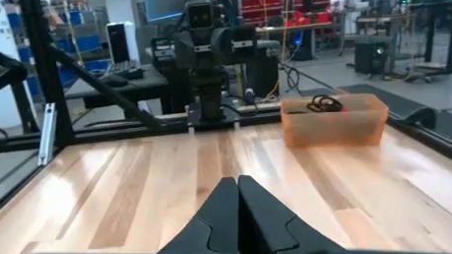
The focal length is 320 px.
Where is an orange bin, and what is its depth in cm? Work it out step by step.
Pixel: (350, 128)
Endpoints: (282, 120), (386, 119)
Apparent size = √((386 − 282)² + (120 − 119)²) = 104 px
Physical size ≈ 18.0 cm
Distance = focal length × physical size ÷ apparent size = 320 × 18.0 ÷ 104 = 55.4 cm
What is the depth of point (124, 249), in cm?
39.0
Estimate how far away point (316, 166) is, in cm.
53.6
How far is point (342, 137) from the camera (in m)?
0.593
